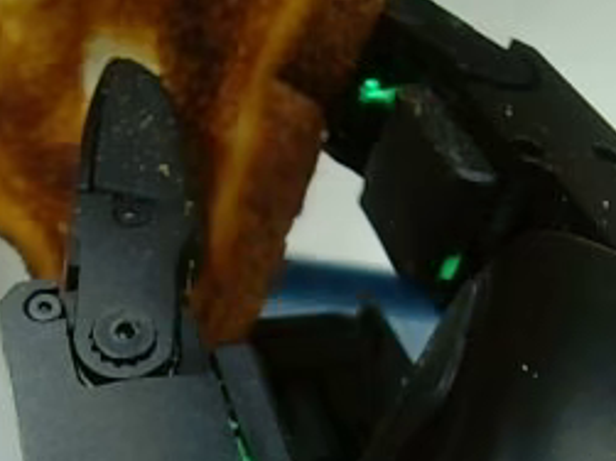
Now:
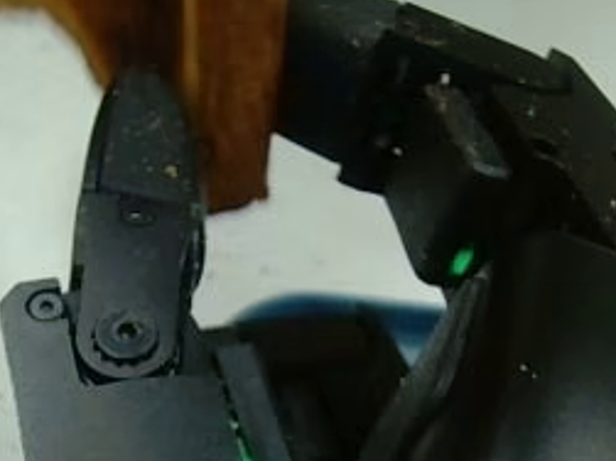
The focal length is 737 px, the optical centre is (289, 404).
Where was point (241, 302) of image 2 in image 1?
hidden
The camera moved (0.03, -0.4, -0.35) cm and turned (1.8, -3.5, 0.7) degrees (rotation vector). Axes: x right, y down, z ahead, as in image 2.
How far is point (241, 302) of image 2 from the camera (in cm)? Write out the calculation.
Same point in image 1: hidden, so can't triangulate
Estimated depth: about 20.9 cm
